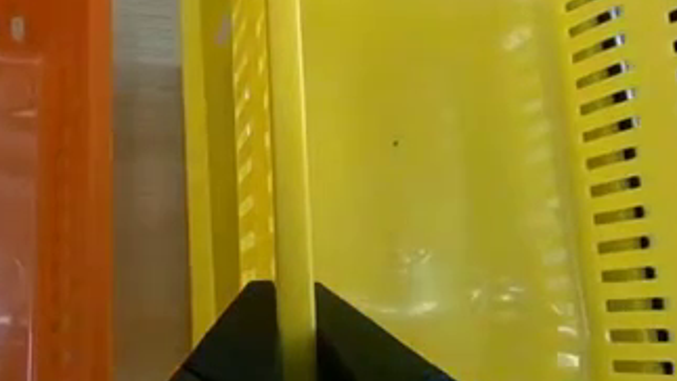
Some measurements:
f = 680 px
Give me the depth of point column 22, row 78. Roughly is fine. Tell me briefly.
Answer:
The depth is 18 cm.
Point column 445, row 379 — depth? Roughly is fine. Tell me briefly.
Answer:
Looks like 8 cm.
Say how far point column 156, row 95 is from point column 418, row 281. Roughly is fine. Tell me briefly.
Answer:
~10 cm
Which of point column 32, row 279 or point column 156, row 95 is the shorter distance from the camera? Tell me briefly.
Answer:
The nearer one is point column 32, row 279.
For the log: distance between point column 154, row 237 and point column 22, row 78? Roughly is fine. Tell me briefly.
Answer:
Somewhere around 6 cm.
Which is nearer in depth, point column 36, row 135 or point column 418, row 281? Tell me briefly.
Answer:
Point column 36, row 135, I think.
